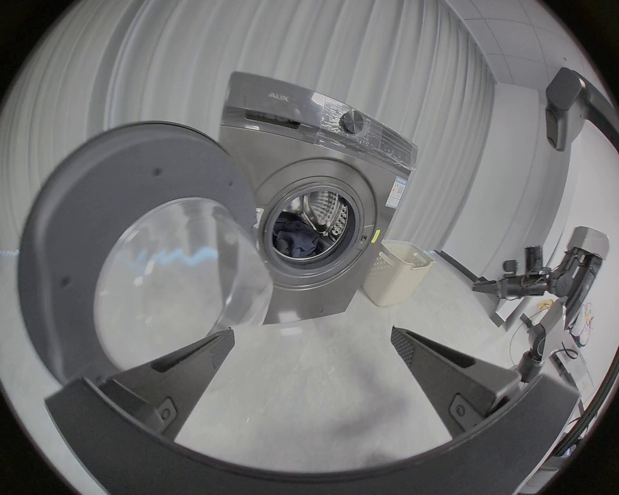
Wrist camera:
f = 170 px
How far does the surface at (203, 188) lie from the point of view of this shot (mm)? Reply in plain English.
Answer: The range from the camera to the surface at (203, 188) is 184 mm.
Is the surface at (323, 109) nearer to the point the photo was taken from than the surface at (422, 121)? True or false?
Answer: true
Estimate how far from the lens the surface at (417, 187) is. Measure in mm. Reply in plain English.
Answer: The surface at (417, 187) is at a depth of 1297 mm.
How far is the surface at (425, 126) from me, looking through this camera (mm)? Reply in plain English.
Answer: Relative to the camera, the surface at (425, 126) sits at a depth of 967 mm.
